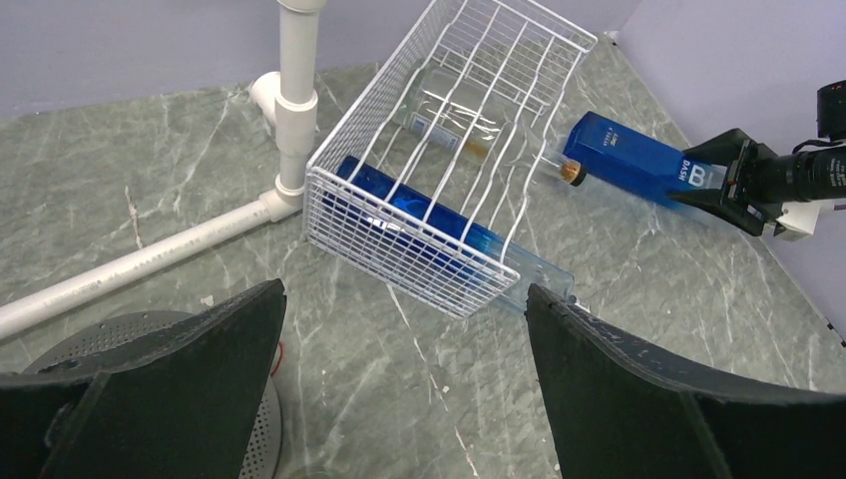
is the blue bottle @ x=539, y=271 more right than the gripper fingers yes
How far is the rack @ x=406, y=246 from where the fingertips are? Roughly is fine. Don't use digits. twenty-five centimetres
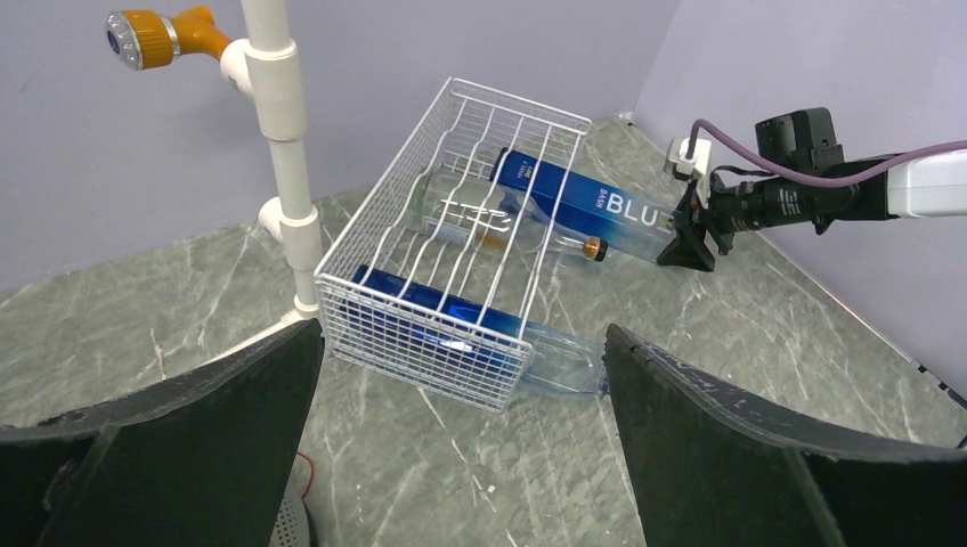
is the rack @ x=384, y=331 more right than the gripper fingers no
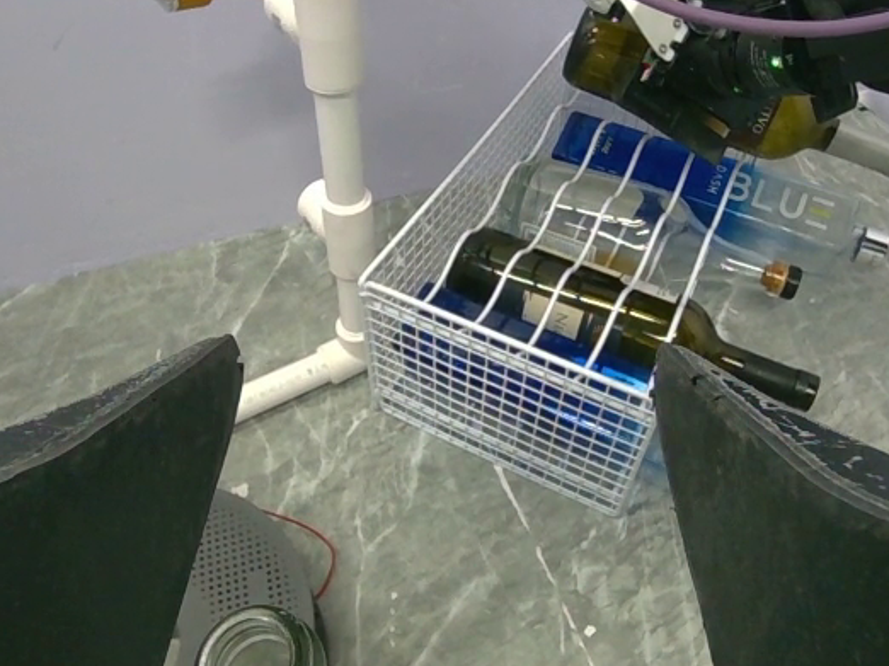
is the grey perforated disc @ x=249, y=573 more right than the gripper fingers no
